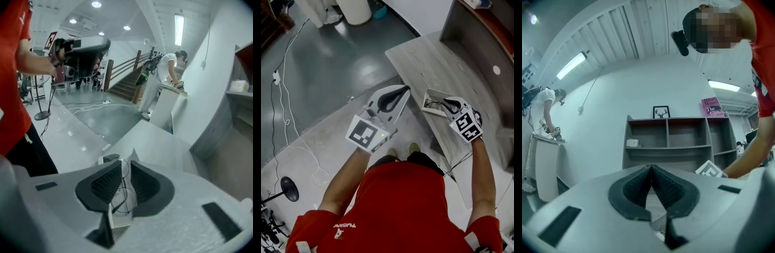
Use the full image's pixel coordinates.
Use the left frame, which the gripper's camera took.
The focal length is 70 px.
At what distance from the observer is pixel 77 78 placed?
0.17 m

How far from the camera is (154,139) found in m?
0.35

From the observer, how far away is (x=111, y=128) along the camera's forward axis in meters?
1.35

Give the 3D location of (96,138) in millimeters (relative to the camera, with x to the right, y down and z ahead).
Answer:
(-466, 191, 1104)

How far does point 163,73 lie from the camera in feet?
3.52

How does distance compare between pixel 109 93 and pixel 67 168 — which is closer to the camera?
pixel 67 168

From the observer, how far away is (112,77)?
283.8cm

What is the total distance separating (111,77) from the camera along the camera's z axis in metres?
2.80

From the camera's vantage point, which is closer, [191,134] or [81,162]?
[191,134]

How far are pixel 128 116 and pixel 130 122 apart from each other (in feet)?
0.66

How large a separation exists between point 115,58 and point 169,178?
3.76m

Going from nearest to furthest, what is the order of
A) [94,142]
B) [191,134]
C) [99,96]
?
[191,134], [94,142], [99,96]

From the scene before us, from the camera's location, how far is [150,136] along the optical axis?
0.36 metres

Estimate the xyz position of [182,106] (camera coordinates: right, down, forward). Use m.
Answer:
(1.164, -0.409, 1.299)

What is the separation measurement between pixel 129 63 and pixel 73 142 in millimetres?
4358

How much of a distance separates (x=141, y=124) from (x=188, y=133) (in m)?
0.64

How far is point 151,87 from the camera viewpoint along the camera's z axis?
129.0cm

